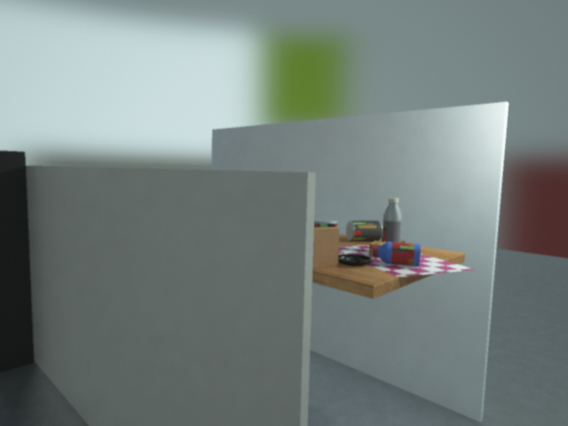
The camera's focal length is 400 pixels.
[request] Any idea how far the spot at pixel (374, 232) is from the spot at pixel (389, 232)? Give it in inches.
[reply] 7.1
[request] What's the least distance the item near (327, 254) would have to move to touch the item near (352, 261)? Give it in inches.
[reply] 0.3
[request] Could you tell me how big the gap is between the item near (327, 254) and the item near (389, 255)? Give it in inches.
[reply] 4.1
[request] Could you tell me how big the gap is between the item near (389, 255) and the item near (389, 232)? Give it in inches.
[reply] 4.3
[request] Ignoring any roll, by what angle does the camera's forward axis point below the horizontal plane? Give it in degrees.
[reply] 6
